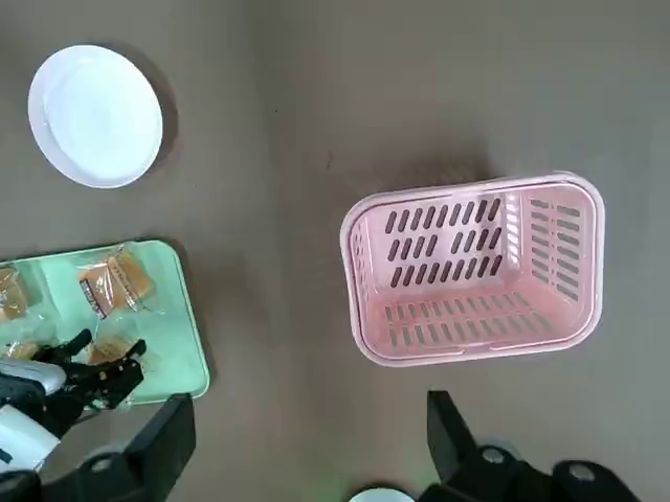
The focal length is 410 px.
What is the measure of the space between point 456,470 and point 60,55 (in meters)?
0.662

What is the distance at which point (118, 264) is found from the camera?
56.6 cm

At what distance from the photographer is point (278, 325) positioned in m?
0.628

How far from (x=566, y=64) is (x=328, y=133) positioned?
31.8 centimetres

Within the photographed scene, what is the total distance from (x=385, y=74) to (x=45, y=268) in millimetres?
581

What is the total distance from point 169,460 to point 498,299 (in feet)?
1.715

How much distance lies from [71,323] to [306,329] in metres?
0.377

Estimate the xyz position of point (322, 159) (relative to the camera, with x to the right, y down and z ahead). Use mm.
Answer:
(-18, -129, 561)

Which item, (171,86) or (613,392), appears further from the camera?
(613,392)

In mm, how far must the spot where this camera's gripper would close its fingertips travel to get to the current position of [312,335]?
480

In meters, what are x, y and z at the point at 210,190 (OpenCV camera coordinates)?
(-0.179, -0.089, 0.580)

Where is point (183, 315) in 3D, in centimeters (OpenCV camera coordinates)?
(-23.7, 9.7, 62.9)

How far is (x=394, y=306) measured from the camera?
0.583 meters

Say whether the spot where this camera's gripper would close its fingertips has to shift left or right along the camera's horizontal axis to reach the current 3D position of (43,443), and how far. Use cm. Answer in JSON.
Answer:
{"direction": "left", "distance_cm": 29.5}

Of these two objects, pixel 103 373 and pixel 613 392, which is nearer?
pixel 103 373

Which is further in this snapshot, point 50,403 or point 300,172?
point 300,172

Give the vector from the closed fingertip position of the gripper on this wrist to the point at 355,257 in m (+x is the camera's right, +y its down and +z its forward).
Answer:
(0.030, -0.049, 0.295)

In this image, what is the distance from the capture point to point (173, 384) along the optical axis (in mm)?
661

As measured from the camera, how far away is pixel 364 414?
2.161ft

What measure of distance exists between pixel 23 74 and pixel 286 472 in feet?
2.378

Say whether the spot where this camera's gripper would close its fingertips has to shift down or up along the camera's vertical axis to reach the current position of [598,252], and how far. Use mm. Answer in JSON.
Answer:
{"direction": "up", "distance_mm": 55}

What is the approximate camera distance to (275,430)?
2.213ft

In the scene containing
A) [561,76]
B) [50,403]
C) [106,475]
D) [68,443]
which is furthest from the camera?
[68,443]

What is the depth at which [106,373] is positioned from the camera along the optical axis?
53.5 cm

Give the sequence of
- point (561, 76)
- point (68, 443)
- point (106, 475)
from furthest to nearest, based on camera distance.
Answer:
point (68, 443) → point (561, 76) → point (106, 475)

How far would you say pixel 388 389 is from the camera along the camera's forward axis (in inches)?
25.40

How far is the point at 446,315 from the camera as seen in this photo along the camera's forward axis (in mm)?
545
